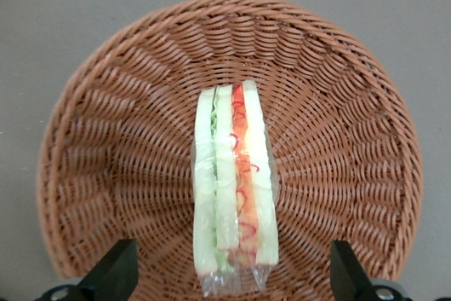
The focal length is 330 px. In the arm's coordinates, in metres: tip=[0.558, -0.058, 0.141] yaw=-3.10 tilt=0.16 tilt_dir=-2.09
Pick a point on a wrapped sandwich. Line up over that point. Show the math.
Wrapped sandwich: pixel (234, 187)
Spot straight below the gripper: (235, 230)
Offset right in the picture ≈ 0.000 m
Offset up in the picture ≈ 0.023 m
Picture right, in the arm's axes = (cos(yaw), sin(yaw)) = (cos(-3.10), sin(-3.10)) = (-0.999, -0.042)
Picture up, in the arm's axes = (-sin(yaw), cos(yaw)) = (0.042, -0.999)
Move = offset right * picture right + offset up * picture up = 0.000 * (-0.999, -0.042) + 0.023 * (0.042, -0.999) = (0.001, -0.023) m
New position = tip + move = (0.558, -0.058) + (0.001, -0.023) = (0.559, -0.081) m
Distance to move = sqrt(0.001^2 + (-0.023)^2) = 0.023 m
Already lined up (within 0.02 m)? 0.023 >= 0.02, so no
